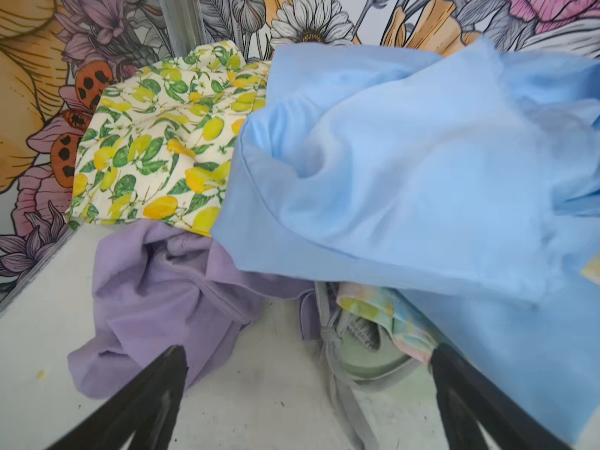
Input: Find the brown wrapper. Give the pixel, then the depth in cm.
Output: This photo doesn't show any brown wrapper.
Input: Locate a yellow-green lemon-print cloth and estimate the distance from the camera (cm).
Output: (155, 149), 20.1 cm
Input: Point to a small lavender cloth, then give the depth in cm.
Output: (162, 287), 17.7 cm
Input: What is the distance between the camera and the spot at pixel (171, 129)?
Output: 21.6 cm
